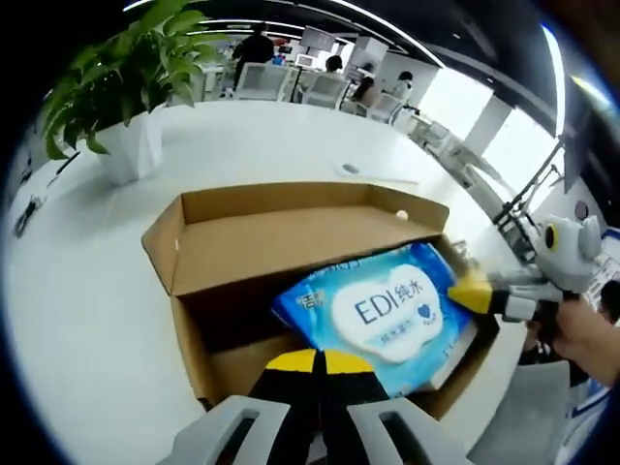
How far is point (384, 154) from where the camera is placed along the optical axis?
595 mm

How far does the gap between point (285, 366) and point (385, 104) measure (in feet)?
10.44

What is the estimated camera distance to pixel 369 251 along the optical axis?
0.549ft

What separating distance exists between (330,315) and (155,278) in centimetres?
20.5

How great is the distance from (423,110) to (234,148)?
563.4cm

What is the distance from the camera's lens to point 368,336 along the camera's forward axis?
0.12m

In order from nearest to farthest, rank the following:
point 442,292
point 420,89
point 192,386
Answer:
point 192,386
point 442,292
point 420,89

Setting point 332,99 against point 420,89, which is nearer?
point 332,99

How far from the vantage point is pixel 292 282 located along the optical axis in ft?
0.49

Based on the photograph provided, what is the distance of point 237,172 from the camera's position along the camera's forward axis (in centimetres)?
32.5

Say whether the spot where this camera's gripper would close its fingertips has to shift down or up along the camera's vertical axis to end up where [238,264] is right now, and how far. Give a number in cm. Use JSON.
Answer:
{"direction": "up", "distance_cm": 4.0}

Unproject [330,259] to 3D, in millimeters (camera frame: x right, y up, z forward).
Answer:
(8, -6, 148)

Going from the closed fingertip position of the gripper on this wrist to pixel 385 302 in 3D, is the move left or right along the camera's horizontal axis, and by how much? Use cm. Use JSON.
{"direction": "right", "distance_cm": 4.9}

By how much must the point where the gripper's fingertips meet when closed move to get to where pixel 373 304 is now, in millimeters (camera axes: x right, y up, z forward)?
(39, 13, 10)

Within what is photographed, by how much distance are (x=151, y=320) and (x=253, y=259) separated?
0.474 ft

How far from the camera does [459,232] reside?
1.482ft

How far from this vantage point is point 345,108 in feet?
8.79

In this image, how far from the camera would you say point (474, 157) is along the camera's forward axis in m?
3.28

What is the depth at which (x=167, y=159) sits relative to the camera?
0.30m

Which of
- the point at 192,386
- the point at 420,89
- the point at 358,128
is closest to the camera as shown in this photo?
the point at 192,386

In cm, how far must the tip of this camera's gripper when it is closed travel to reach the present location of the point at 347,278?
4.2

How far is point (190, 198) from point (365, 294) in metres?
0.22

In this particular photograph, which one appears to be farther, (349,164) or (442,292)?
(349,164)

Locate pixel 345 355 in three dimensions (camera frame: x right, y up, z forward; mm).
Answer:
(13, -56, 98)

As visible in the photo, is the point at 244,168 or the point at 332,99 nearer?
the point at 244,168

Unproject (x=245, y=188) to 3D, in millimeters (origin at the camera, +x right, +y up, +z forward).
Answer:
(-93, 78, 235)

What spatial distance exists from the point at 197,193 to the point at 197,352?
183 millimetres
